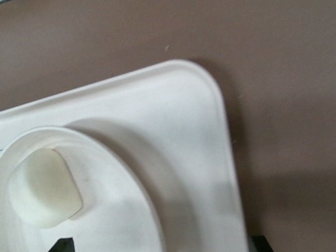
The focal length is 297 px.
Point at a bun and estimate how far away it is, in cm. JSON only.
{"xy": [47, 187], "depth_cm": 24.9}
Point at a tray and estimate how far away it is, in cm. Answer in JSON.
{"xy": [188, 125], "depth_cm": 21.7}
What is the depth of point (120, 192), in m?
0.25
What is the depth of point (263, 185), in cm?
20.1
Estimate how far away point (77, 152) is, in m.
0.27
